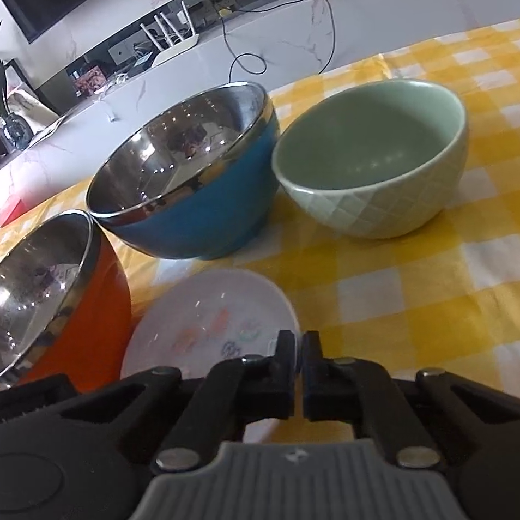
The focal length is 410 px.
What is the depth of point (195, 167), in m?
0.250
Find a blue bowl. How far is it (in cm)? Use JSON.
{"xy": [192, 185], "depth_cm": 18.0}
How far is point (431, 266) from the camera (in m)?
0.179
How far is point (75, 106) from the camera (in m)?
1.533
